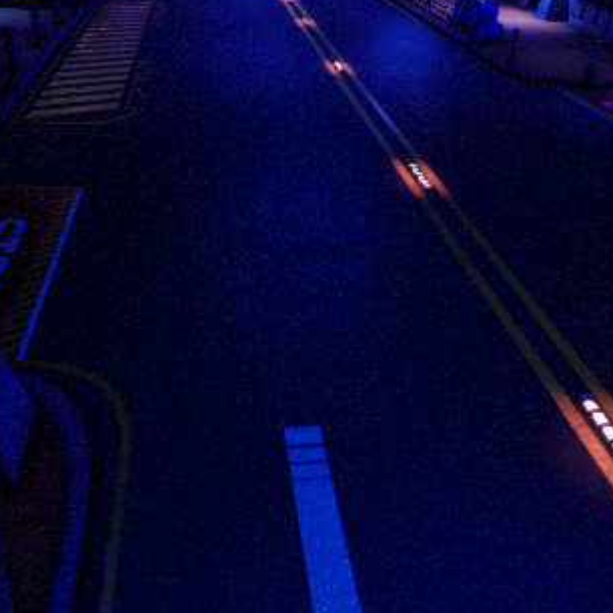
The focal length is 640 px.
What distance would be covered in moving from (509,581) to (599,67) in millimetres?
18220

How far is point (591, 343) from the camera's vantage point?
790 centimetres

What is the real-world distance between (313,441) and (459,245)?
4.51 metres

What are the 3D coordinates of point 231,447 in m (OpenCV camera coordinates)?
(-0.70, 1.23, 6.20)

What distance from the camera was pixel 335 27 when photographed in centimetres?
2211

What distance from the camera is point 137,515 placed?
219 inches

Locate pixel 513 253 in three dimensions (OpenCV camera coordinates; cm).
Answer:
(306, -85, 952)

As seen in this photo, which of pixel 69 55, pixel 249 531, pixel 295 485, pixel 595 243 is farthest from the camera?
pixel 69 55

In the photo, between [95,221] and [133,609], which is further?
[95,221]

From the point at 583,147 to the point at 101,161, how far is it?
393 inches

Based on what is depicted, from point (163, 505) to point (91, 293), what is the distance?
3.25 meters

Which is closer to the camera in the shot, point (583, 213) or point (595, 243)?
point (595, 243)

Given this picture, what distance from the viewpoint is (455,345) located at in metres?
7.67

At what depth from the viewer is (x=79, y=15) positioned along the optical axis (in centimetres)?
1993

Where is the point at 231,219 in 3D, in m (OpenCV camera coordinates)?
(-1.16, -1.39, 9.72)

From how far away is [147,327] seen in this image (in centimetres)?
749

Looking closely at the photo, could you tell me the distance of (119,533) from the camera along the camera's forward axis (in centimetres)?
543

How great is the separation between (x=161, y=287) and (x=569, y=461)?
495 cm

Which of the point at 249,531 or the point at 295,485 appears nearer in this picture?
the point at 249,531

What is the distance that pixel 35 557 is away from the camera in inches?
197

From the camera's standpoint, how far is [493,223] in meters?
10.3

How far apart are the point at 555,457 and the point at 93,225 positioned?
6.70m

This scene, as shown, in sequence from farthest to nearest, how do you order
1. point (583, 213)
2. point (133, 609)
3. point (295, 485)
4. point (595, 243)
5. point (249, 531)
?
point (583, 213), point (595, 243), point (295, 485), point (249, 531), point (133, 609)
